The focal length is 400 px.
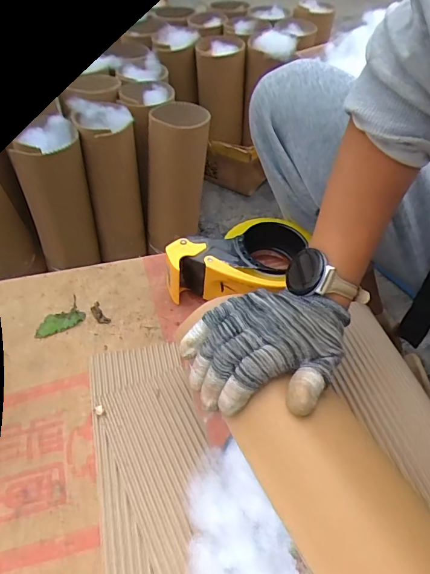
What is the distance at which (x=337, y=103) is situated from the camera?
378mm

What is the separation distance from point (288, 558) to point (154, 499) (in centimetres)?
11.7

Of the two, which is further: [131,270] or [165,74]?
[165,74]

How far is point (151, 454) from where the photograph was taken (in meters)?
0.343

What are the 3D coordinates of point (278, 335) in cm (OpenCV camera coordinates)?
(4.7, 3.6, 30.0)

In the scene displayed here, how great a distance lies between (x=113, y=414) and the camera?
365mm

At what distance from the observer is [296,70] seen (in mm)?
379

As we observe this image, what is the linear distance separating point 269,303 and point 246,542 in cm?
16.5

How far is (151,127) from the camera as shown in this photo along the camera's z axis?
57.4 centimetres

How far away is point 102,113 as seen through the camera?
1.876 ft

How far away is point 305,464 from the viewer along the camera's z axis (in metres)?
0.260

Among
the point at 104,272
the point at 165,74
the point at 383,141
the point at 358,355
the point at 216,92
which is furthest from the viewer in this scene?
the point at 216,92

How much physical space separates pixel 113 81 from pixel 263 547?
24.34 inches

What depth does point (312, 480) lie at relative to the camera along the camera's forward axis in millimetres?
255

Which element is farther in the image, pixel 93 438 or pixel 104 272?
pixel 104 272

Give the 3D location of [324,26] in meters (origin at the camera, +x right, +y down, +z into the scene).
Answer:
(0.220, -0.523, 0.811)

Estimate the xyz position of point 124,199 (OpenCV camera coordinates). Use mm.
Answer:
(-146, -141, 647)

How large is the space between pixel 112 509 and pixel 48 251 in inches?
18.40

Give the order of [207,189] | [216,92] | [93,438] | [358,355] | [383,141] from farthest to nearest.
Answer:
[207,189] → [216,92] → [358,355] → [93,438] → [383,141]

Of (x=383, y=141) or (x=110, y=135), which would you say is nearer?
(x=383, y=141)

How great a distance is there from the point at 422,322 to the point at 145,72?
53.3cm

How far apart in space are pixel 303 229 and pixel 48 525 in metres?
0.376

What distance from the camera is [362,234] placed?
32.0 centimetres
